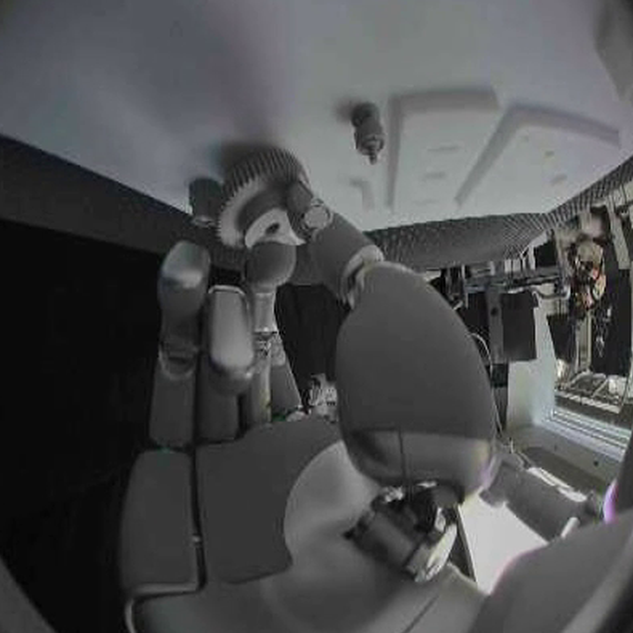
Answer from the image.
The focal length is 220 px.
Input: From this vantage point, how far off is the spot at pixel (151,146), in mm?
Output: 74 mm
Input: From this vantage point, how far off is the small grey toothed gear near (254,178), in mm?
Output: 96 mm
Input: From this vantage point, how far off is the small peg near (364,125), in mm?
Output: 78 mm
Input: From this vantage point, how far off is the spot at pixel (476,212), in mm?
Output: 185 mm
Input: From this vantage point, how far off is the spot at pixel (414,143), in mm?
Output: 91 mm
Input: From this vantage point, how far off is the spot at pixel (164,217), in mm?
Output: 151 mm
